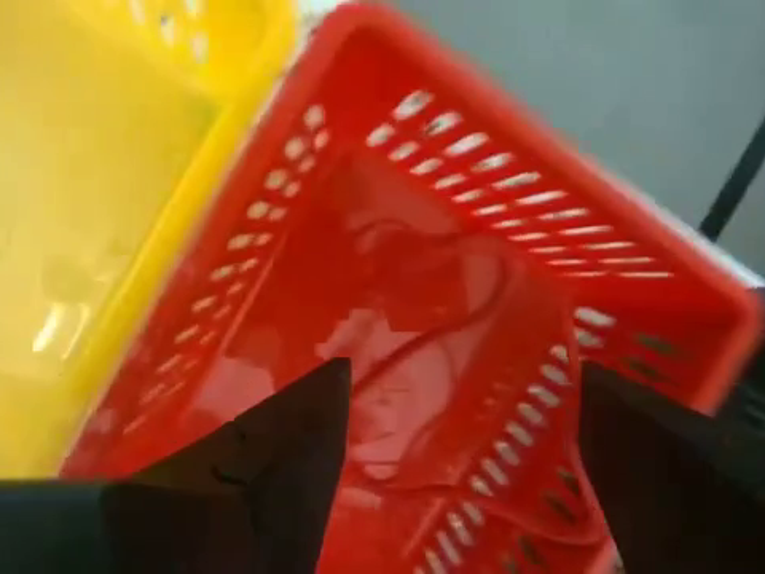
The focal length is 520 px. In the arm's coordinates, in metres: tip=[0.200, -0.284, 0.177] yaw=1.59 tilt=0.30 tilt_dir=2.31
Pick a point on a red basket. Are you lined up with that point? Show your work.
Red basket: at (419, 246)
Going straight down, the gripper lands at: (418, 323)
Error right in the picture ≈ 0.000 m
Error up in the picture ≈ 0.023 m
Picture right, in the arm's axes = (cos(yaw), sin(yaw)) = (cos(1.59), sin(1.59)) = (-0.019, 1.000)
Picture up, in the arm's axes = (-sin(yaw), cos(yaw)) = (-1.000, -0.019)
Move = error right × picture right + error up × picture up = 0.000 × (-0.019, 1.000) + 0.023 × (-1.000, -0.019) = (-0.023, 0.000) m
Goal = tip + move = (0.200, -0.284) + (-0.023, 0.000) = (0.177, -0.284) m
Length of the move = √((-0.023)² + 0.000²) = 0.023 m
Lined up (within 0.02 m)? 0.023 ≥ 0.02, so no
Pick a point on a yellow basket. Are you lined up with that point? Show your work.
Yellow basket: at (91, 98)
Going straight down, the gripper lands at: (418, 323)
Error right in the picture ≈ -0.082 m
Error up in the picture ≈ 0.061 m
Picture right, in the arm's axes = (cos(yaw), sin(yaw)) = (cos(1.59), sin(1.59)) = (-0.019, 1.000)
Picture up, in the arm's axes = (-sin(yaw), cos(yaw)) = (-1.000, -0.019)
Move = error right × picture right + error up × picture up = -0.082 × (-0.019, 1.000) + 0.061 × (-1.000, -0.019) = (-0.059, -0.083) m
Goal = tip + move = (0.200, -0.284) + (-0.059, -0.083) = (0.141, -0.367) m
Length of the move = √((-0.059)² + (-0.083)²) = 0.102 m
Lined up (within 0.02 m)? 0.102 ≥ 0.02, so no
